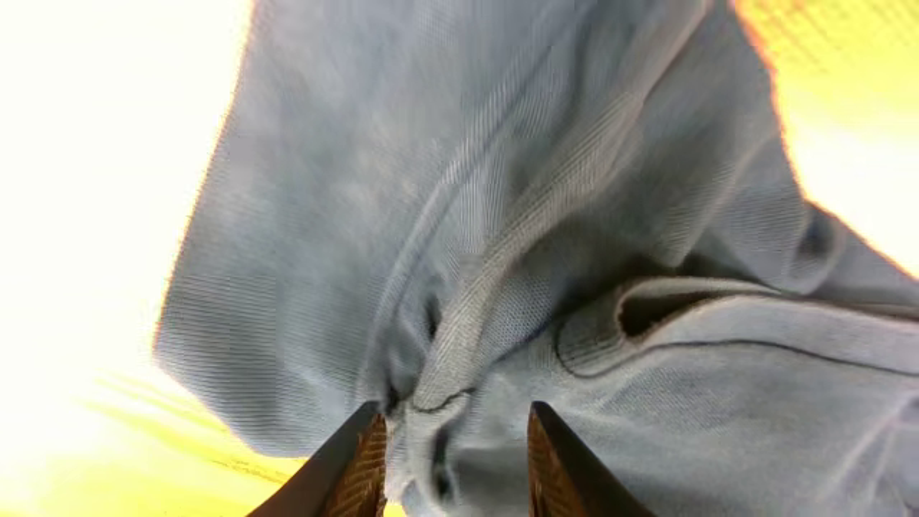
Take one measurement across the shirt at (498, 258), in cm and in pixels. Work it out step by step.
Real size ≈ 25.4 cm
Edges: (178, 258), (883, 258)
Size in pixels = 883 − 178 = 705 px
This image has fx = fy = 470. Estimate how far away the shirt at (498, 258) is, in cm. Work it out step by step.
Depth = focal length × real size ÷ size in pixels = 470 × 25.4 ÷ 705 = 16.9 cm
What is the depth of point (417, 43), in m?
0.128
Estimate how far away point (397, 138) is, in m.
0.141
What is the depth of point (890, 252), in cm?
17.3
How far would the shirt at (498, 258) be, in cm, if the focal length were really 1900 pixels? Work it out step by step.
Depth = focal length × real size ÷ size in pixels = 1900 × 25.4 ÷ 705 = 68.5 cm
